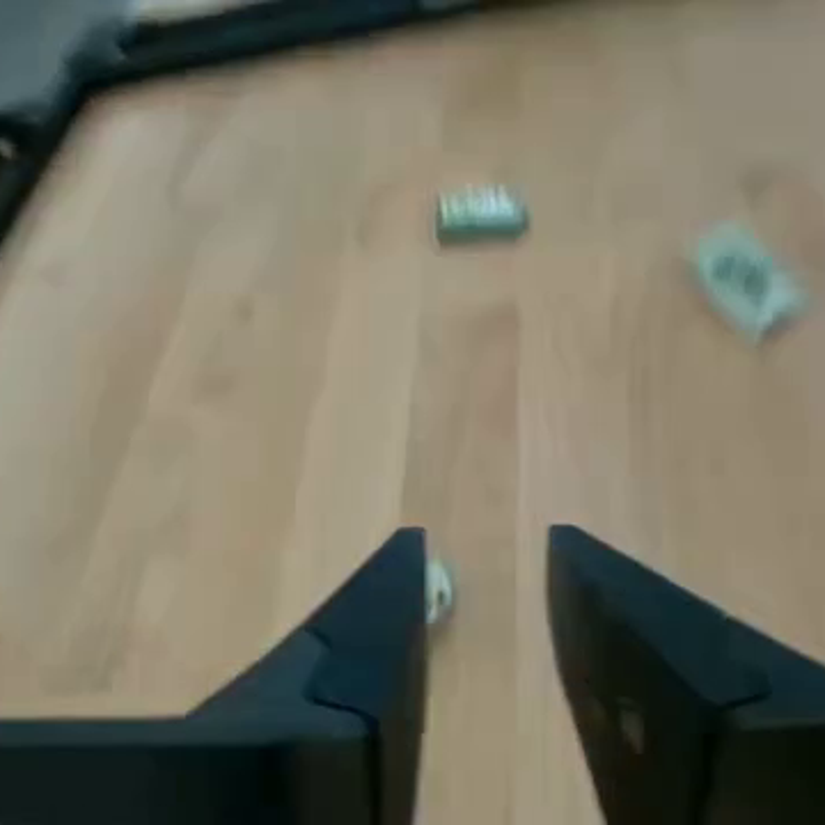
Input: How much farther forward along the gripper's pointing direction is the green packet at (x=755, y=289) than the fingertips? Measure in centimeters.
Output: 22.7 cm along the approach axis.
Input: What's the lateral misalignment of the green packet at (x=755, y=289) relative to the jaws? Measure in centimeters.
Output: Something like 13.9 cm to the right.
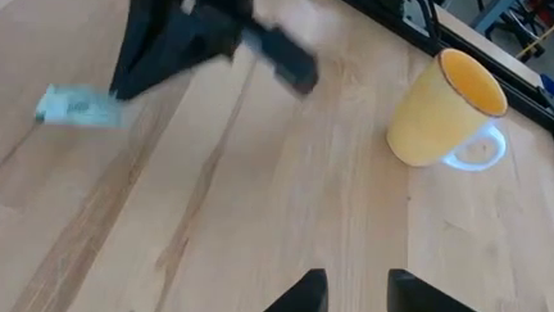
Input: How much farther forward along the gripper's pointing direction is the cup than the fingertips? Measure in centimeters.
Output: 29.3 cm along the approach axis.
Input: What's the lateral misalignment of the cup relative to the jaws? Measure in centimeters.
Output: Something like 11.2 cm to the right.
